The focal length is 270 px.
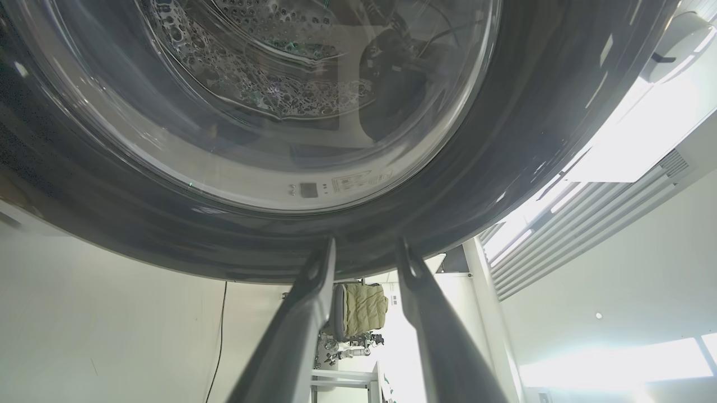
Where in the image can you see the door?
(532,140)

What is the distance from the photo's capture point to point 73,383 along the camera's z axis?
0.480 m
